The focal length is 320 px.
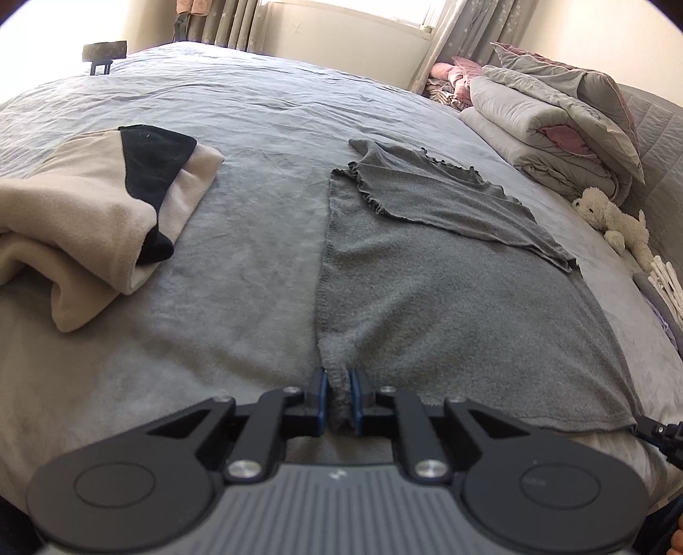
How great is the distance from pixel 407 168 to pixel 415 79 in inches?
91.23

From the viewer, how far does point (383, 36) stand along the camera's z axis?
1.833 meters

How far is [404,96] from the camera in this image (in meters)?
1.129

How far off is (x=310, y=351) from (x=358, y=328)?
0.034 meters

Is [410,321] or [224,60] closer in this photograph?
[410,321]

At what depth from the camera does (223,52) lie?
1.095 meters

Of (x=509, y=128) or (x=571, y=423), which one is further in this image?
(x=509, y=128)

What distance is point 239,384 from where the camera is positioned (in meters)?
0.146

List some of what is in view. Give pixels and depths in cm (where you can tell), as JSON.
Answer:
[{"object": "plush dog", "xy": [614, 217]}, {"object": "folded cream garment", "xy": [81, 230], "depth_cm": 11.5}, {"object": "bed", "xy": [256, 264], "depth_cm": 20.8}, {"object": "phone stand", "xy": [104, 54]}]

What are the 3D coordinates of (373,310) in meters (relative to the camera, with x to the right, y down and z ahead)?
(0.023, 0.006, 0.204)

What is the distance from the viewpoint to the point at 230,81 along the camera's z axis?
612 mm

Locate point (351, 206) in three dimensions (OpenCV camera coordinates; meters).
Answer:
(0.014, -0.090, 0.296)

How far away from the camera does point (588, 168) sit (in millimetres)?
716

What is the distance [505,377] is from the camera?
0.635ft

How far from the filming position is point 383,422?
95 millimetres

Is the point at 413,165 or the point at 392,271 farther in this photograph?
the point at 413,165

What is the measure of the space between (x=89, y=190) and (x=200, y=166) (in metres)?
0.129

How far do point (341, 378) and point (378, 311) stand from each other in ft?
0.197
